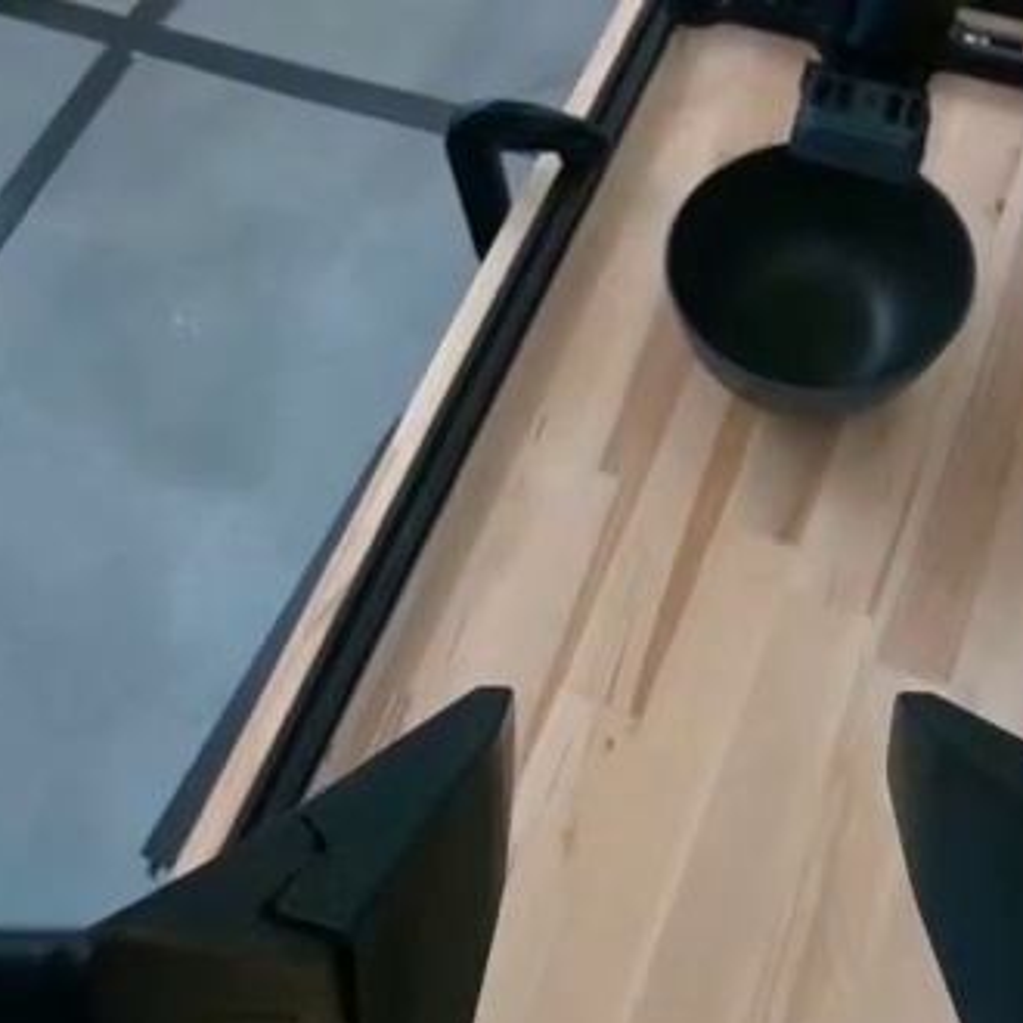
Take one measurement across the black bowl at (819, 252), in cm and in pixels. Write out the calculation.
Real size ≈ 15.0 cm
Edges: (668, 253), (962, 319)
Size in the image = sqrt((962 - 668)^2 + (319 - 253)^2) = 301 px
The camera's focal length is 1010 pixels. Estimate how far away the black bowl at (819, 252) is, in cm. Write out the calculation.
Distance from the camera = focal length * real size / size in the image = 1010 * 15.0 / 301 = 50.3 cm
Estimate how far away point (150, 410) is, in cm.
159.9
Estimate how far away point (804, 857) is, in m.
0.469
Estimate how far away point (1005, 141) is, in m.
0.606
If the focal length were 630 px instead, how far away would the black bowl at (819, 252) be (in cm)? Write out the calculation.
Distance from the camera = focal length * real size / size in the image = 630 * 15.0 / 301 = 31.4 cm
